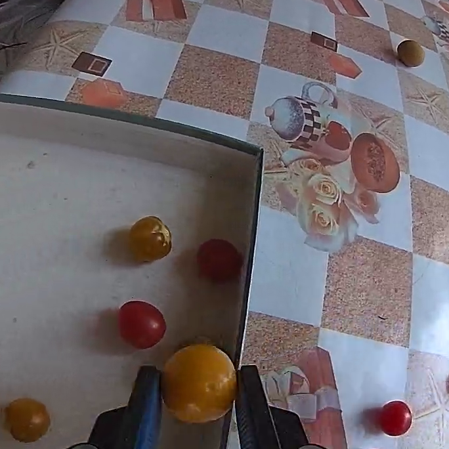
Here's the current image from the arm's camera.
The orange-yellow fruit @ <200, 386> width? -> 2.1 cm
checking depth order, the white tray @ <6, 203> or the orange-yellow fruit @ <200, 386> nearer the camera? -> the orange-yellow fruit
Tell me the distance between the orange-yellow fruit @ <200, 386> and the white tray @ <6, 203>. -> 17.1 cm
